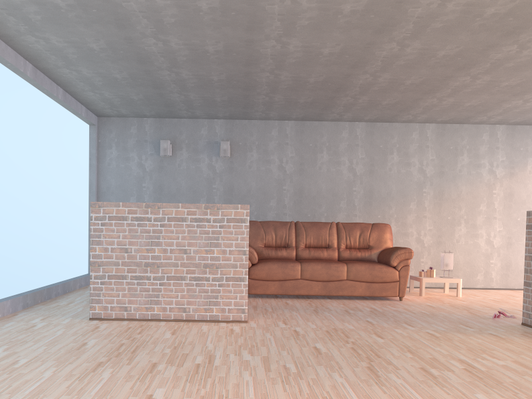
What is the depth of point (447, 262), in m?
8.012
